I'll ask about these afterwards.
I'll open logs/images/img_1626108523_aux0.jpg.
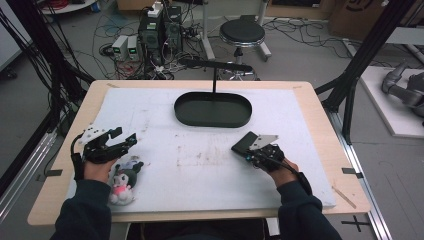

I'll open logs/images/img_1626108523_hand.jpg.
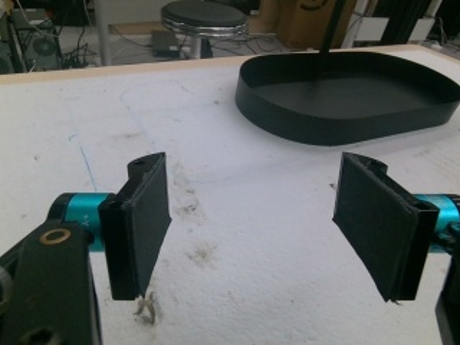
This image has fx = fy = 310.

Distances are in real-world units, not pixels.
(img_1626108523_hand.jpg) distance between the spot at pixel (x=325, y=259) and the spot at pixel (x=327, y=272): 1.0cm.
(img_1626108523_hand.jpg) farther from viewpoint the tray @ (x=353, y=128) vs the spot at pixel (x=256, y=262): The tray @ (x=353, y=128).
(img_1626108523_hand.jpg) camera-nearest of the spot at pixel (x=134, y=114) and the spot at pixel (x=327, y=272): The spot at pixel (x=327, y=272).
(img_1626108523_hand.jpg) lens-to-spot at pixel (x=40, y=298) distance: 5.3cm.
